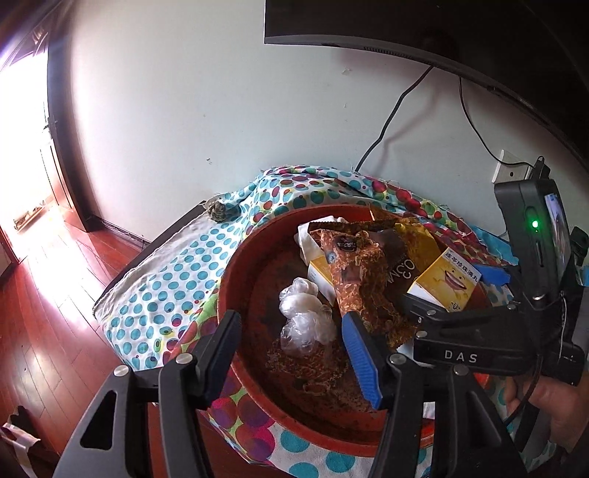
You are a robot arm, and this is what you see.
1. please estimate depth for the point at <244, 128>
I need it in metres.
0.50 m
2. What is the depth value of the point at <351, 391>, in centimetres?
17 cm
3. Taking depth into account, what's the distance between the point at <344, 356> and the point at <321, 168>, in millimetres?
371 mm
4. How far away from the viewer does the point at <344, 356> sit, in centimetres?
20 cm
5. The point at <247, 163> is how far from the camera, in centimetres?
56 cm
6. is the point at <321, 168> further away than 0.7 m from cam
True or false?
false
